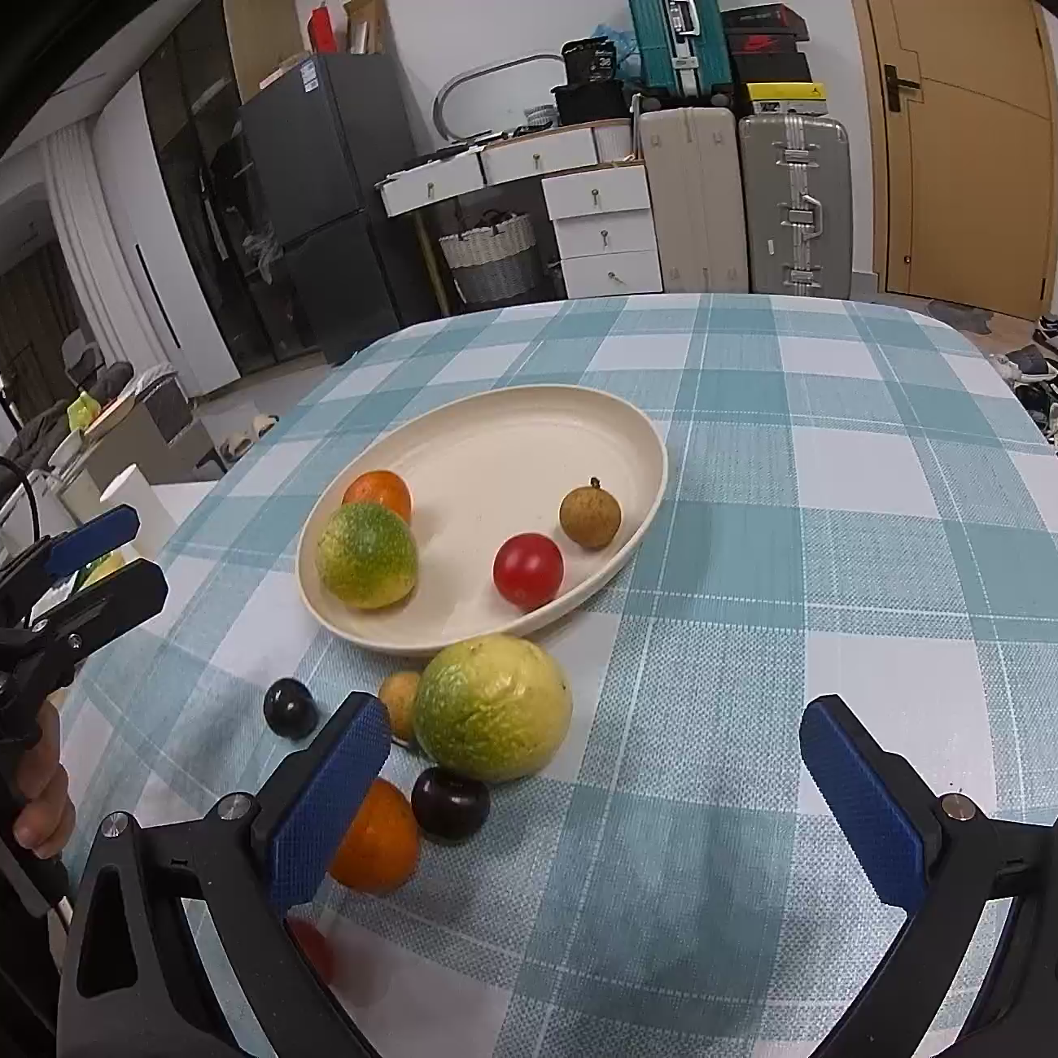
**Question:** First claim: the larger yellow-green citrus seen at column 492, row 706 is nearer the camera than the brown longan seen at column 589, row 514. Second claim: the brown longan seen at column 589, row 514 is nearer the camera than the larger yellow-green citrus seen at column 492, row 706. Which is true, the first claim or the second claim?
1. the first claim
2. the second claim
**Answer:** 1.

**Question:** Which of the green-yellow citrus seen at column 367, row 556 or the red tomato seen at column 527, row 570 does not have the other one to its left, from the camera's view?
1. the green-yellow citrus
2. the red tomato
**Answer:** 1.

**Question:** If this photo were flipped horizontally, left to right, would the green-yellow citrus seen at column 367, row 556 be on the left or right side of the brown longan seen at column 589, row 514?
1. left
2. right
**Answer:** 2.

